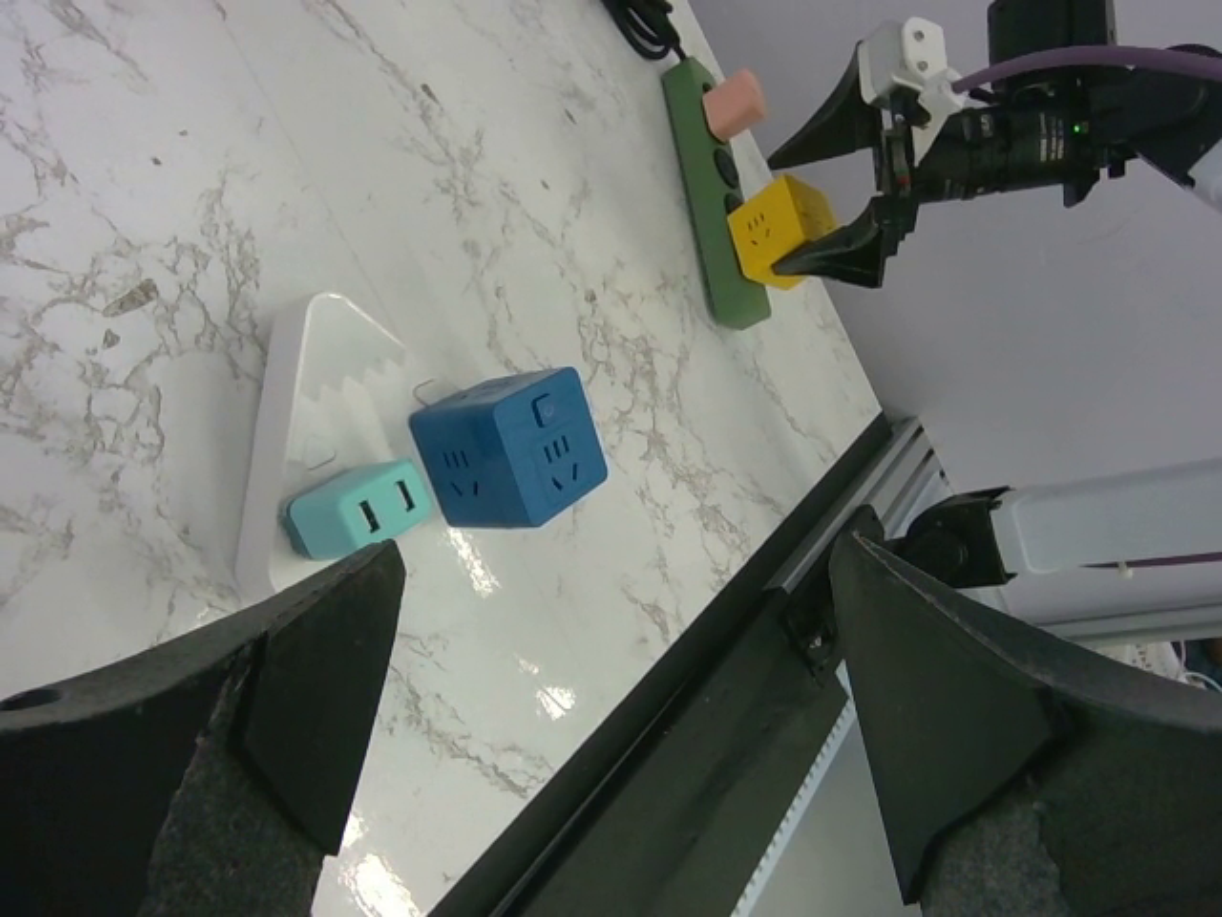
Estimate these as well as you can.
With view-space z negative in front of the camera, would the blue cube seen at [510, 453] or the yellow cube seen at [787, 214] have a z of smaller magnitude? Answer the blue cube seen at [510, 453] or the yellow cube seen at [787, 214].
Answer:
the blue cube
If the robot grabbed at the view's centre and missed the teal plug seen at [367, 505], on which side of the teal plug seen at [367, 505] did that attempt land, right or left?
Answer:
right
In a horizontally mirrored copy of this shot, the green power strip sits on which side of the teal plug seen at [367, 505], right or left?
Answer:
left
If one person said the blue cube seen at [510, 453] is left of the pink plug seen at [736, 104] and another said the pink plug seen at [736, 104] is left of the blue cube seen at [510, 453], which claim would be wrong, the second claim or the first claim?
Answer:
the second claim
Looking from the camera, should the label 'the pink plug seen at [736, 104] is on the right of the blue cube seen at [510, 453]' be rejected?
Answer:
no
